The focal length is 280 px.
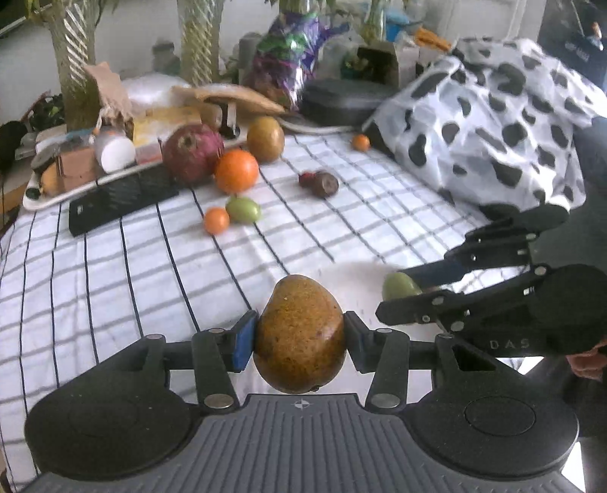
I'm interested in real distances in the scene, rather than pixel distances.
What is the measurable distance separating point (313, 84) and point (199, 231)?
347mm

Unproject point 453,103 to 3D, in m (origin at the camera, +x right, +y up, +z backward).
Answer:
(0.284, 0.279, -0.418)

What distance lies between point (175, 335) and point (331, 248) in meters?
0.167

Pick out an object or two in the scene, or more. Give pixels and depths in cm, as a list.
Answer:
- spotted cloth (493, 114): 41.8 cm
- white bowl (353, 277): 22.8 cm

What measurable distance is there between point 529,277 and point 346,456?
0.128 m

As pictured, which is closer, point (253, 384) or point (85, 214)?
point (253, 384)

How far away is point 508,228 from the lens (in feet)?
0.501

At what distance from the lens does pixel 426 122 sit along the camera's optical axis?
395mm

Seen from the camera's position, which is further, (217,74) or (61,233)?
(217,74)

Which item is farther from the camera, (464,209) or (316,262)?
(464,209)

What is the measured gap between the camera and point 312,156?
401 mm

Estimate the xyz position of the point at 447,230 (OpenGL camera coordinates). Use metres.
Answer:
(0.188, 0.029, -0.327)

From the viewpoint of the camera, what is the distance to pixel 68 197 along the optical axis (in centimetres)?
27.4

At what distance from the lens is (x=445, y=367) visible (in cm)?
6.8

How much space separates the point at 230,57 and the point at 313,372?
0.919 metres

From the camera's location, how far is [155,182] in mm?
308

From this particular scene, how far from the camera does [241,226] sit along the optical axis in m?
0.286

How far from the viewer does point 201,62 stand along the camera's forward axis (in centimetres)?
39.3
